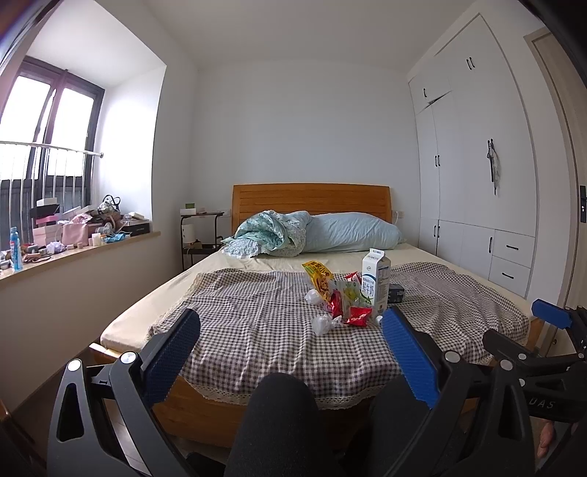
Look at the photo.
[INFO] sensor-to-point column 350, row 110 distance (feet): 7.3
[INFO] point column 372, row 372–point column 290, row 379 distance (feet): 0.6
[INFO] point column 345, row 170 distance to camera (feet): 7.7
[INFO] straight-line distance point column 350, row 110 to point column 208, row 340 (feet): 8.7
